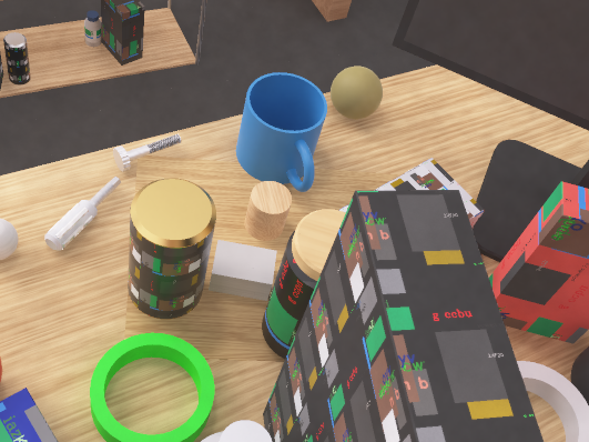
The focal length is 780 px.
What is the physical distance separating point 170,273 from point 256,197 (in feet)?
0.45

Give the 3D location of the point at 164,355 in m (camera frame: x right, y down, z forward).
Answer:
(-0.109, 0.113, 0.658)

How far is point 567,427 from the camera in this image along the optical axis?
691 millimetres

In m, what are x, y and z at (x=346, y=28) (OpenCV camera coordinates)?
(0.158, -0.582, 2.378)

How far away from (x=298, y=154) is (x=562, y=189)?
0.832 feet

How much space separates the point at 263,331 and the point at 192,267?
0.10 meters

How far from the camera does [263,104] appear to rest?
0.80 m

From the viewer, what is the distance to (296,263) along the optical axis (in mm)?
585

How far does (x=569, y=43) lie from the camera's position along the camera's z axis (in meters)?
0.68

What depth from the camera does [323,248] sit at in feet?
1.90

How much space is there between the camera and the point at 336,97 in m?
0.84

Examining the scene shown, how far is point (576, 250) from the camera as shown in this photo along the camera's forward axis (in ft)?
2.10

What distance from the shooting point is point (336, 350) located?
17.44 inches

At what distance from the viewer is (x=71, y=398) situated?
628mm

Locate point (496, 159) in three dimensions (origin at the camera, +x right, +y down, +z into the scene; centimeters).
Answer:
(22.1, -6.7, 86.0)

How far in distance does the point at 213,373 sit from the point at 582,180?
1.366 ft
